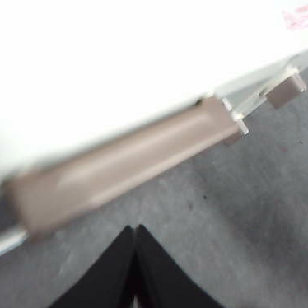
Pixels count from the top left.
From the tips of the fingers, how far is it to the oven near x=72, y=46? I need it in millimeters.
98
